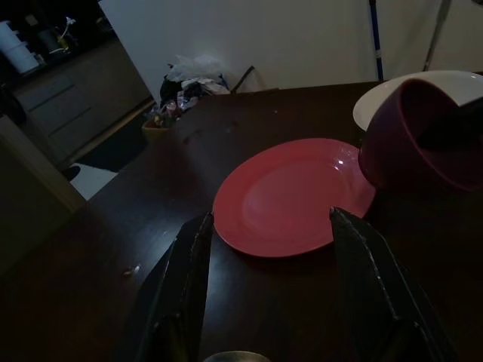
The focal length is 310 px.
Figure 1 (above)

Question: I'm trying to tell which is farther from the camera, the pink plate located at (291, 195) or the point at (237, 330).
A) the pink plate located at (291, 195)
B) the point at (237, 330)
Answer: A) the pink plate located at (291, 195)

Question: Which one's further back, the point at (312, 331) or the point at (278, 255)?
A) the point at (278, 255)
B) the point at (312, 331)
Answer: A) the point at (278, 255)

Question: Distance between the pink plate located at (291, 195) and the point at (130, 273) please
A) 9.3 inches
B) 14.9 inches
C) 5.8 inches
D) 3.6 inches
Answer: A) 9.3 inches

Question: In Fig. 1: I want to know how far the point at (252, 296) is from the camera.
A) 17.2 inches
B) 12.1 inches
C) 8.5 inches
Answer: B) 12.1 inches

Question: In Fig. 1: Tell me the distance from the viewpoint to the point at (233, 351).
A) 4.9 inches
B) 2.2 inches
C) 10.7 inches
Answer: C) 10.7 inches

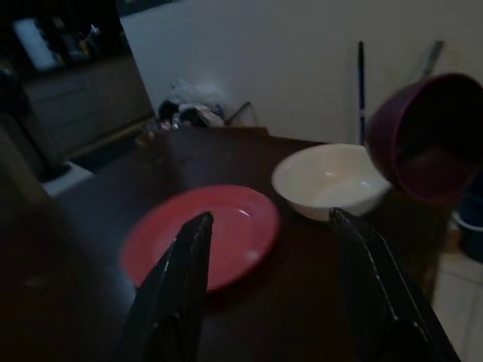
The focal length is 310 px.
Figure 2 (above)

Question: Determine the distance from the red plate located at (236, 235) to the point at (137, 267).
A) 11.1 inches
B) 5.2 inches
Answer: B) 5.2 inches

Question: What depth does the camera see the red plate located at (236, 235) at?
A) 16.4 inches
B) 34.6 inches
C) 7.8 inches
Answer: A) 16.4 inches

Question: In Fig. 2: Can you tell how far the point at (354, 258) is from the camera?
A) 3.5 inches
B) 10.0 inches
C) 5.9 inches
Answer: A) 3.5 inches

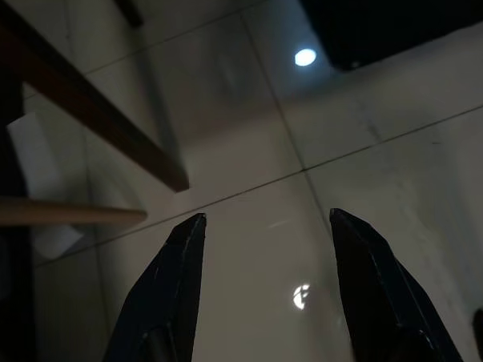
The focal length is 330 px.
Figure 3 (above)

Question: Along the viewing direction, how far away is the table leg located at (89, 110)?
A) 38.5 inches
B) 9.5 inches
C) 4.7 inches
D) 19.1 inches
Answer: D) 19.1 inches

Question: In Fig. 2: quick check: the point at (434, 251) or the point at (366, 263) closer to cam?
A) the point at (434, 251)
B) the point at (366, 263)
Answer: B) the point at (366, 263)

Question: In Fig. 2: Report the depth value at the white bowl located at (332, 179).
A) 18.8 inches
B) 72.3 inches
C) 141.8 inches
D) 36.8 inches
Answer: A) 18.8 inches

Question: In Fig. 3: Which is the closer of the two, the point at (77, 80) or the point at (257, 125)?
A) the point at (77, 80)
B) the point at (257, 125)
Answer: A) the point at (77, 80)

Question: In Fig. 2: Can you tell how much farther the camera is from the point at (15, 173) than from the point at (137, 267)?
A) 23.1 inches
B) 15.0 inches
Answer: A) 23.1 inches

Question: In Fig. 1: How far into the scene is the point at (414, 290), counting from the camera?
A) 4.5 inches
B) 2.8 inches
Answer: B) 2.8 inches

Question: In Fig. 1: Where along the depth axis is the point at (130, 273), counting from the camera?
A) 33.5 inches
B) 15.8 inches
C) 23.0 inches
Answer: B) 15.8 inches

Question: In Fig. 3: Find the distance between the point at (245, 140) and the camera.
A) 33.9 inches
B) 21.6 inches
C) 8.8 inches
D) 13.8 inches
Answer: A) 33.9 inches

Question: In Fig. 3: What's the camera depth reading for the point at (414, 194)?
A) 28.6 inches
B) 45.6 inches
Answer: A) 28.6 inches

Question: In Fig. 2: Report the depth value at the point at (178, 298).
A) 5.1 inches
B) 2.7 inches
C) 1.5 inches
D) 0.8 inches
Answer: B) 2.7 inches

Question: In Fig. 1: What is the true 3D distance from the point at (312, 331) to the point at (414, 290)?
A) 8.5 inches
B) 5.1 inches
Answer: A) 8.5 inches

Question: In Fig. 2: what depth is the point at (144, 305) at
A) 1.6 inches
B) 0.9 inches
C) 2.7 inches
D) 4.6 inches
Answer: C) 2.7 inches

